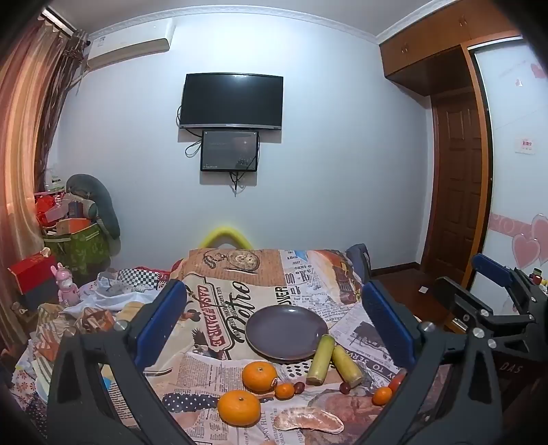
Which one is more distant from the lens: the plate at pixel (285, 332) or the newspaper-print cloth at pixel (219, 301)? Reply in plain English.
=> For the plate at pixel (285, 332) versus the newspaper-print cloth at pixel (219, 301), the deeper object is the newspaper-print cloth.
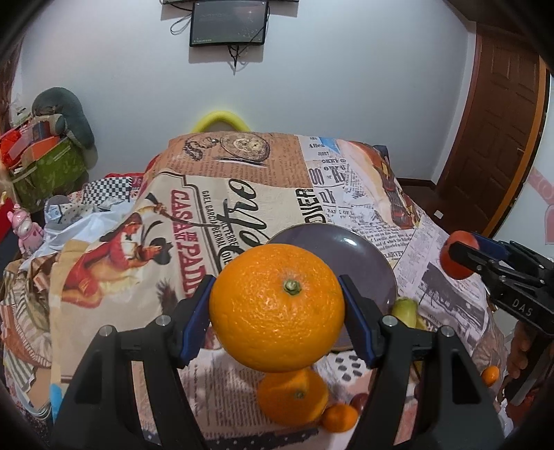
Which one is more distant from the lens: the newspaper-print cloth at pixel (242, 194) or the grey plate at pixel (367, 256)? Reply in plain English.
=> For the newspaper-print cloth at pixel (242, 194) versus the grey plate at pixel (367, 256), the deeper object is the newspaper-print cloth.
